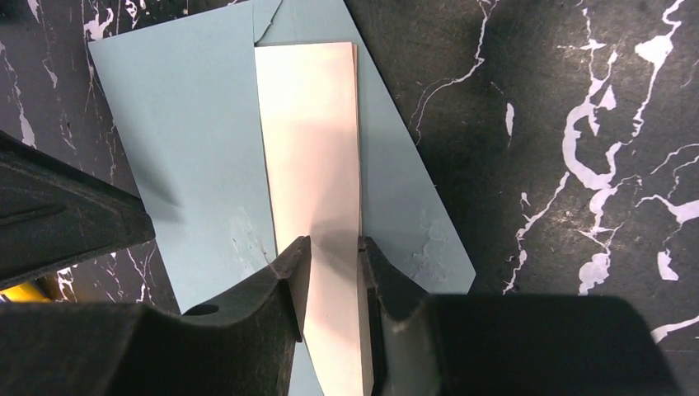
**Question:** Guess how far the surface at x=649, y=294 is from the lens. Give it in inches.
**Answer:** 4.7in

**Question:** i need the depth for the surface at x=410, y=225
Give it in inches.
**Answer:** 5.6in

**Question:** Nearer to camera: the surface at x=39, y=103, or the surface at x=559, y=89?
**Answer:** The surface at x=559, y=89

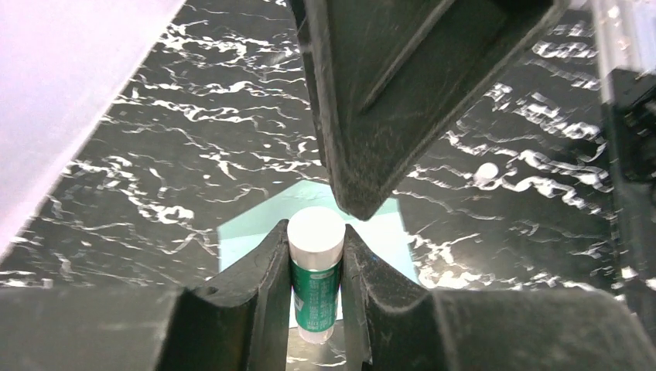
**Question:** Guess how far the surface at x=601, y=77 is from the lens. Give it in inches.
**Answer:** 19.9in

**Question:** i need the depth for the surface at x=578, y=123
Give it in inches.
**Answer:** 18.4in

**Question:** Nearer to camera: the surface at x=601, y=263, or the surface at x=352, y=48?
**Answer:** The surface at x=352, y=48

